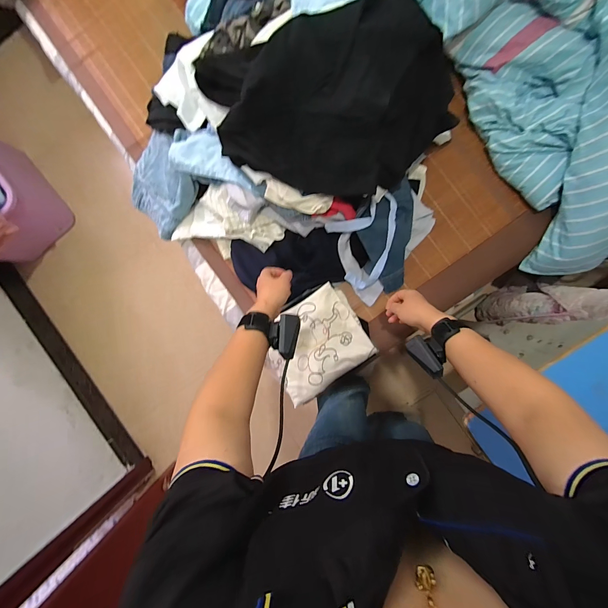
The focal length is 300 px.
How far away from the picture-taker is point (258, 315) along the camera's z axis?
475mm

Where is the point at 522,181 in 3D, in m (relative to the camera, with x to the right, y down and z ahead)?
(0.565, -0.316, 0.781)

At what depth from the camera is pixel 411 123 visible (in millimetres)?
647

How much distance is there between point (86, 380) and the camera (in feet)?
4.341

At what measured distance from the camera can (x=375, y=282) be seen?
2.829ft

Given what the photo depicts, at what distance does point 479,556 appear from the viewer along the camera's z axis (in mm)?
183

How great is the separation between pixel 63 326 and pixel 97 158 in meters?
0.755

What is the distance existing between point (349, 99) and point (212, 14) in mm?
523

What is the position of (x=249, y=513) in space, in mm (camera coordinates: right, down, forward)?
(-42, 162, 233)

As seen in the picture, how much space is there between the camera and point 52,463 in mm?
1006

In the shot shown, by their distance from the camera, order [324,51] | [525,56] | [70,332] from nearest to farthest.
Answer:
[324,51], [525,56], [70,332]

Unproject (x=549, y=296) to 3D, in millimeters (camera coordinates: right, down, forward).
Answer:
(645, -21, 794)

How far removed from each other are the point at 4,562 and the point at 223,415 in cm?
100.3

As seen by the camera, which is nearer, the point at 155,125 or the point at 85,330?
the point at 155,125

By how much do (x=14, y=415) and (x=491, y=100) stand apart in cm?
169.7

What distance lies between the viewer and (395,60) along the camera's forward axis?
22.01 inches

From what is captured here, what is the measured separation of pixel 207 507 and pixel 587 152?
3.144ft

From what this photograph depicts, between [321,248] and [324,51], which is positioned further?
[321,248]

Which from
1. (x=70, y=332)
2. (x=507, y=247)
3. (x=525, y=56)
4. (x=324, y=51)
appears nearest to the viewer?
(x=324, y=51)

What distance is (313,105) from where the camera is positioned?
578 millimetres

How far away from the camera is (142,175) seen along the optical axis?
838 mm

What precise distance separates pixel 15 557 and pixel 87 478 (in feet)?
0.874

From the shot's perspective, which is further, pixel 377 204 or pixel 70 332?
pixel 70 332
